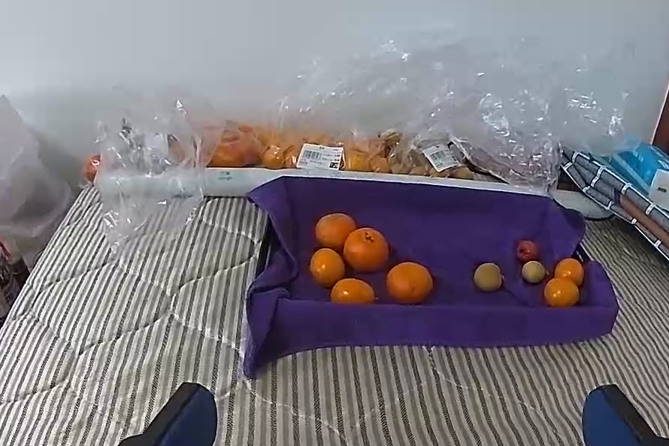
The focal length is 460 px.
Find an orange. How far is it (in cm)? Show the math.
Location: (409, 283)
Endpoints: (385, 282), (432, 282)
Span in pixels = 432 - 385 = 47 px
True span ~ 4.1 cm
Distance = focal length * true span / span in pixels = 460 * 4.1 / 47 = 40.1 cm
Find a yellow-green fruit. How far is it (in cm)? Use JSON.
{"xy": [488, 277], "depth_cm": 43.4}
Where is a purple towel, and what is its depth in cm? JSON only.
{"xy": [451, 229], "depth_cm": 51.6}
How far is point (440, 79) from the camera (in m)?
0.607
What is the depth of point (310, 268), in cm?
40.9
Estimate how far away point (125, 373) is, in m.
0.310
